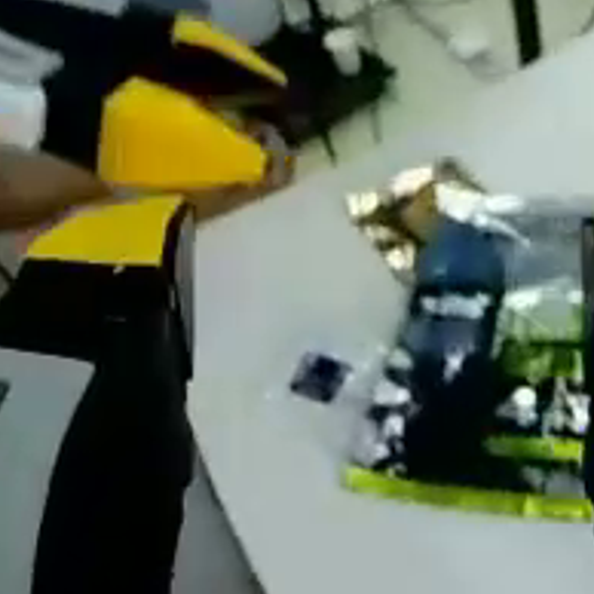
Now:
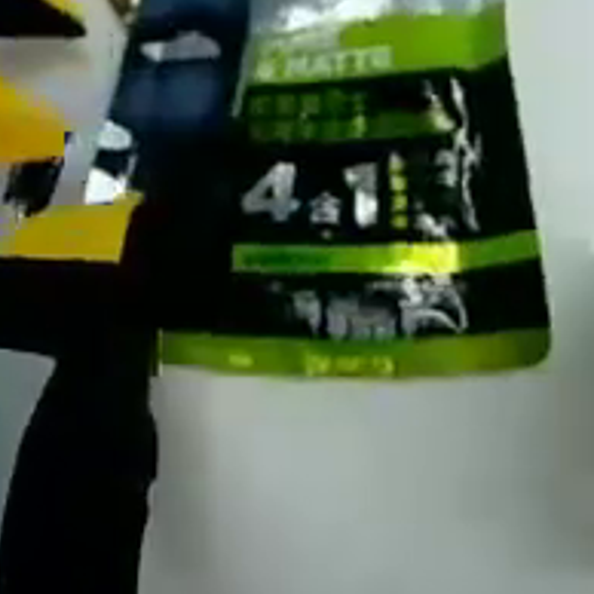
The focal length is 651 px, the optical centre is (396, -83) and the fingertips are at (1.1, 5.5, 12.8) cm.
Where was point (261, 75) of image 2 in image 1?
[514, 331]
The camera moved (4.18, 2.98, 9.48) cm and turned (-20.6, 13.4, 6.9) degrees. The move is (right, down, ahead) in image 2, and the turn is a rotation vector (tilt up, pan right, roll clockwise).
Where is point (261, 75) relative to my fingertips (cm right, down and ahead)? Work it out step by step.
Match in image 1: (514, 331)
Lens distortion: too large to triangulate
Depth ~ 17.8 cm
Right of the camera ~ -3.8 cm
Down from the camera ~ 4.5 cm
From the fingertips = (right, down, depth) - fingertips = (-3.8, 4.5, 17.8) - (1.1, 5.5, 12.8) = (-4.9, -1.0, 5.0) cm
Would the fingertips close on that exact spot? no
